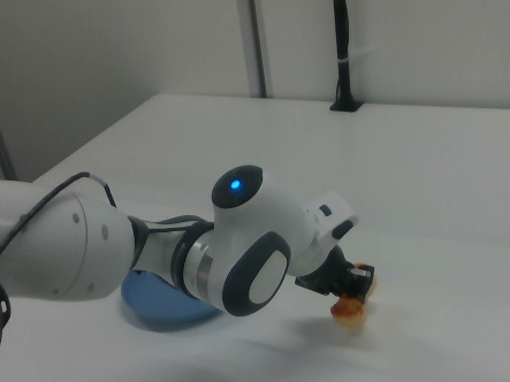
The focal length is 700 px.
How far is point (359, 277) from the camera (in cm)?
101.1
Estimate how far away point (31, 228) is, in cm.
60.9
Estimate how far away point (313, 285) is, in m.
0.986
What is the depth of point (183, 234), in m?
0.885
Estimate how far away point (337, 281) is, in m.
1.012
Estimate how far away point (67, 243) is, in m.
0.633
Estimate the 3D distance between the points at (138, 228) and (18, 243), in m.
0.241
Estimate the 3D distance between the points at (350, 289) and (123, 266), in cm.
44.7
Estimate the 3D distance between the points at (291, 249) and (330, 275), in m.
0.107
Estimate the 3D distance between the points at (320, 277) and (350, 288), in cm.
9.2
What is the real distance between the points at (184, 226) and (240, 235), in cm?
10.5
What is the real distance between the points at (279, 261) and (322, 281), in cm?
14.4
